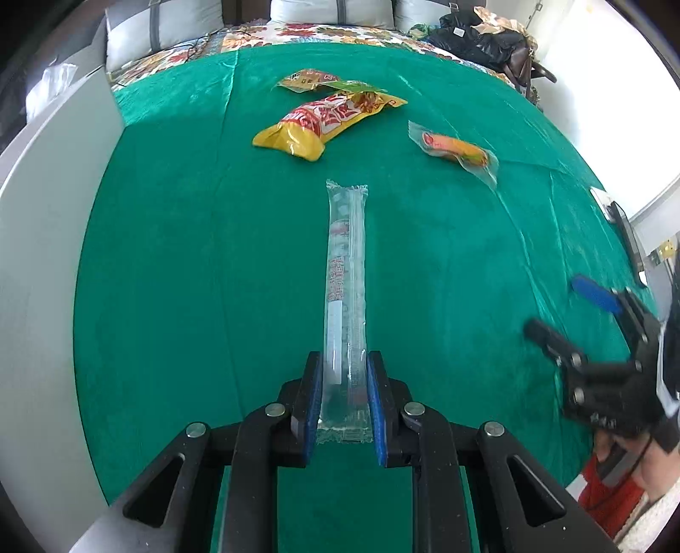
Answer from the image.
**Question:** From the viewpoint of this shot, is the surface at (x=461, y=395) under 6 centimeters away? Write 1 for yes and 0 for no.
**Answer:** 0

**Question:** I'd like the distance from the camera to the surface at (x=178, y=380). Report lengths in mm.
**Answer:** 115 millimeters

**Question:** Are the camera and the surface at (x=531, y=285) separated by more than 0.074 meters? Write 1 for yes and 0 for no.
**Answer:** 1

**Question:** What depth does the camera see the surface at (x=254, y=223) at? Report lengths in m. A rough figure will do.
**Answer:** 0.16 meters

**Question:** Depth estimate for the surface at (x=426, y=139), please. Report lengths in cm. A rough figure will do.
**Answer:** 20 centimeters

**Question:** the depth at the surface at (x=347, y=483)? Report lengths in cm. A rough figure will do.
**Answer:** 11 centimeters

